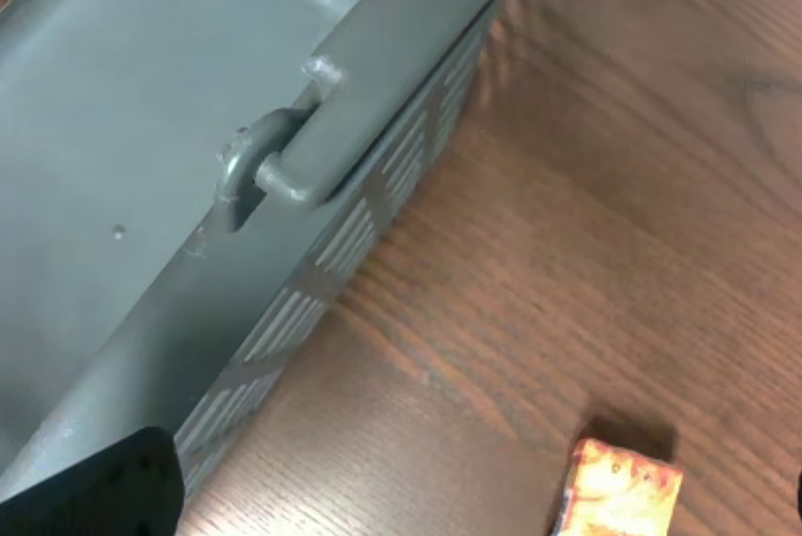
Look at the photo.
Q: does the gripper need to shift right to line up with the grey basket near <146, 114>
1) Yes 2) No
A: 2
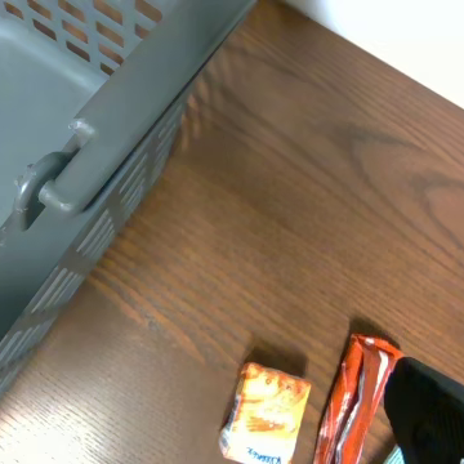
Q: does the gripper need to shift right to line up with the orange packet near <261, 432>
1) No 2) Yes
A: 2
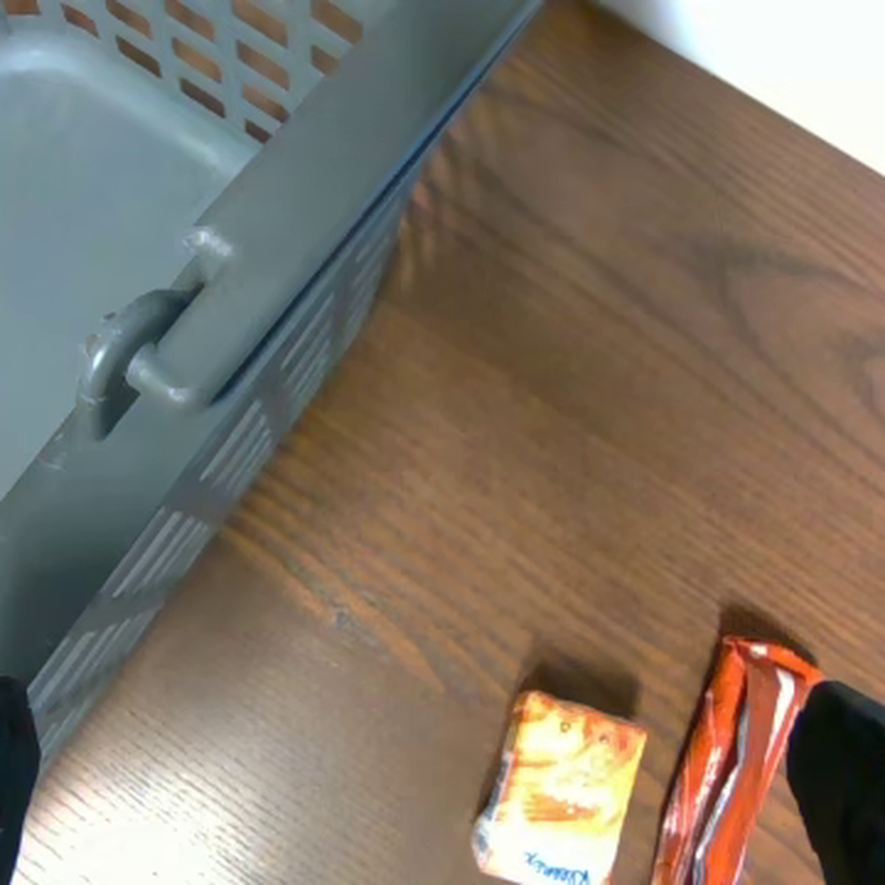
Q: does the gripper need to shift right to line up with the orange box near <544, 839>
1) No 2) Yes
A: 2
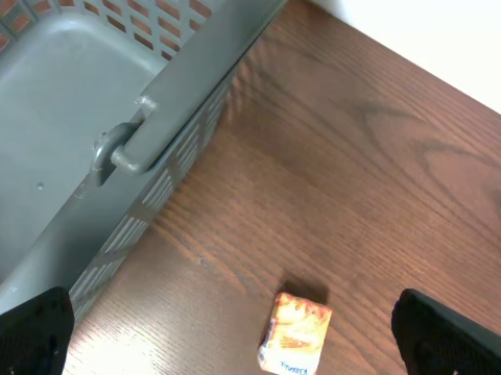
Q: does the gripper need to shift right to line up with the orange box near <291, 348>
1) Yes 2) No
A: 1
